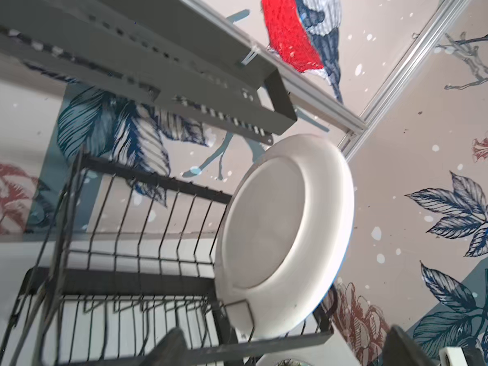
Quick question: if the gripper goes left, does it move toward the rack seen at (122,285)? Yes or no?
Yes

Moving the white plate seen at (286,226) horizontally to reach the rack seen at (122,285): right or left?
Left

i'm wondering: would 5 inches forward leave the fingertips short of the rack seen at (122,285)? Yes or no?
Yes

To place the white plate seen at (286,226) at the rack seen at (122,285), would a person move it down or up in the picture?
Down

